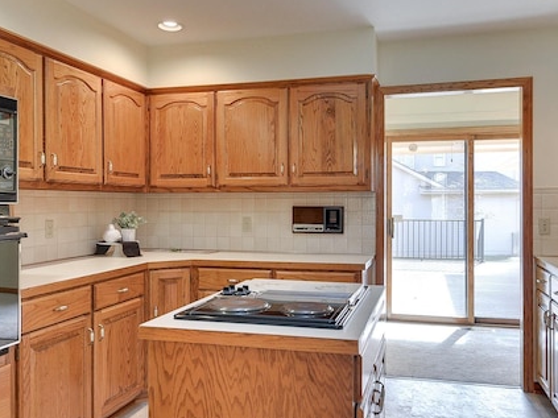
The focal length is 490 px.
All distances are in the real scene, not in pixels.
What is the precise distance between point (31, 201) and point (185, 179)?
1038mm

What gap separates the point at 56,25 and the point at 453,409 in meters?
3.27

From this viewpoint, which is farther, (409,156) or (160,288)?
(409,156)

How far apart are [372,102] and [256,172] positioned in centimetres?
95

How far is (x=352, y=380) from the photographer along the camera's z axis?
127 cm

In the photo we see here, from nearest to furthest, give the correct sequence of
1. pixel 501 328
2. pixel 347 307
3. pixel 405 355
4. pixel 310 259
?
pixel 347 307
pixel 310 259
pixel 405 355
pixel 501 328

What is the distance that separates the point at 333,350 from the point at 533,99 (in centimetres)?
275

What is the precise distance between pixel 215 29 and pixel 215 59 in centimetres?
28

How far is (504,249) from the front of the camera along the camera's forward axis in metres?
5.27

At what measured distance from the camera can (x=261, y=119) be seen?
349 centimetres

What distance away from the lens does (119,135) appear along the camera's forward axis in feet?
11.1

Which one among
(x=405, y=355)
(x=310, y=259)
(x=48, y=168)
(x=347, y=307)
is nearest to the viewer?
(x=347, y=307)

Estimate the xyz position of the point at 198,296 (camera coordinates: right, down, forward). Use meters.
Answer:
(-0.54, 0.58, 3.25)

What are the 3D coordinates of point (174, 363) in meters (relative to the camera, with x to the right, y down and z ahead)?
(-0.30, 0.44, 1.38)

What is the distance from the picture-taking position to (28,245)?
295cm

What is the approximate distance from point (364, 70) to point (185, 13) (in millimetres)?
1212

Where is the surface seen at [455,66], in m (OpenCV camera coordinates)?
(1.23, -0.99, 3.38)

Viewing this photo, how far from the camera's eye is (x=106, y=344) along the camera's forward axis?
2713mm

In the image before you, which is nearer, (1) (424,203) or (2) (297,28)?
(2) (297,28)

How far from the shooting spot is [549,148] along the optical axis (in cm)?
319

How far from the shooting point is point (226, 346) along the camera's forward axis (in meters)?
1.35

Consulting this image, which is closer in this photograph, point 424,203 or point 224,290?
point 224,290

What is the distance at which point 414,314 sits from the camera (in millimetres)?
5255
